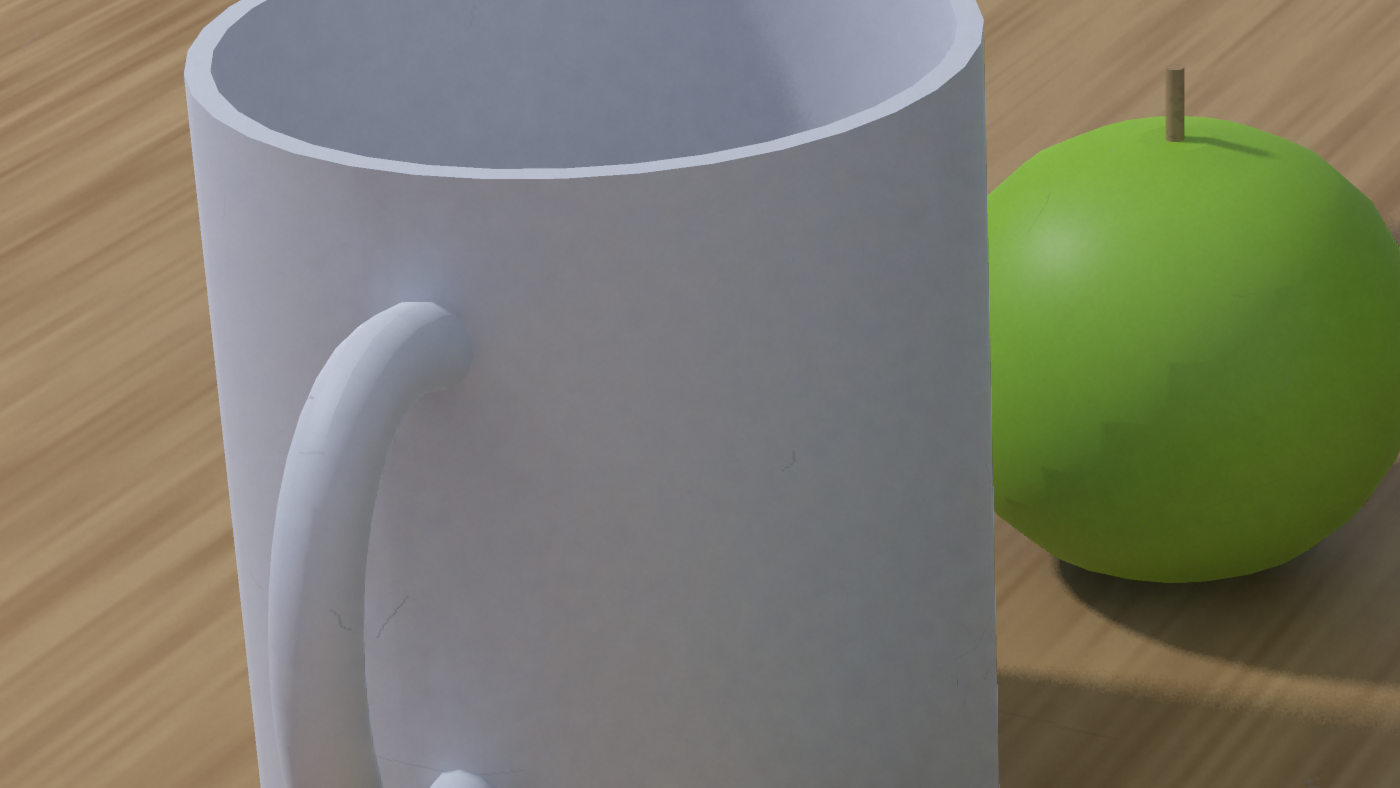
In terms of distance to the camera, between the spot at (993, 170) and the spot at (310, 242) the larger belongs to the spot at (993, 170).
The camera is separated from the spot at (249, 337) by 44.2 centimetres.
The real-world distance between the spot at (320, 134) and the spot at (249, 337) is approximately 5.1 centimetres.
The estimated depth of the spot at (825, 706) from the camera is 44.5 centimetres.
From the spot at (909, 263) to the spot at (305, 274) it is 6.6 centimetres.
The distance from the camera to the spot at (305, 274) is 42.8 centimetres.
